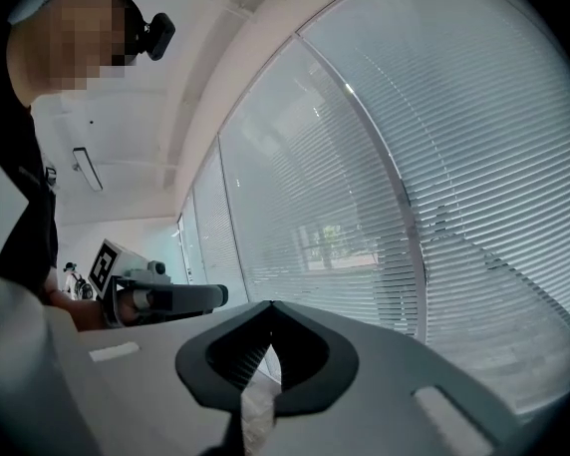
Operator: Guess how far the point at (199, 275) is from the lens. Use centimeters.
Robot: 210.2cm.
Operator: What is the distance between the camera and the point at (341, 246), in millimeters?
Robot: 616mm.
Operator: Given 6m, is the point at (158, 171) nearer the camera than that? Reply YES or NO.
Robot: YES.
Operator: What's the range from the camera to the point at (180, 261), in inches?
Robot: 120.1in.
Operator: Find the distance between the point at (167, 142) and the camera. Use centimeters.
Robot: 206.3cm.
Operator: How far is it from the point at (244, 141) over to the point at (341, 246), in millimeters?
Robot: 982mm.
